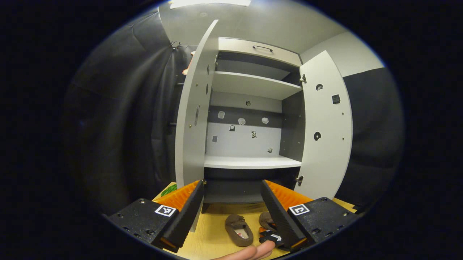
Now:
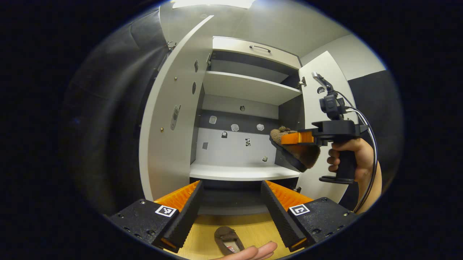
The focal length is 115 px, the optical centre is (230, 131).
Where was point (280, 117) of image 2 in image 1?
[283, 110]
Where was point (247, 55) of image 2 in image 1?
[251, 55]
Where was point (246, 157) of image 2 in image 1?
[253, 148]
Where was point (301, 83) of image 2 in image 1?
[301, 80]
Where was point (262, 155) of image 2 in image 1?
[267, 146]
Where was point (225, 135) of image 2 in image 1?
[232, 128]
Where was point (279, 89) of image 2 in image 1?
[281, 86]
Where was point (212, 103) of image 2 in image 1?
[220, 99]
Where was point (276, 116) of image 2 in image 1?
[280, 110]
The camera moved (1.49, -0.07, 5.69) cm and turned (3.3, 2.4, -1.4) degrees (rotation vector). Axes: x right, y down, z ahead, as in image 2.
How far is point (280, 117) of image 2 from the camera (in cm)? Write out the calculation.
Same point in image 1: (283, 110)
Lens distortion: too large to triangulate
Depth by eye ~ 65.7 cm
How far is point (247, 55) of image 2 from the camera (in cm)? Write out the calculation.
Same point in image 1: (251, 55)
Lens distortion: too large to triangulate
Depth by eye ~ 43.9 cm
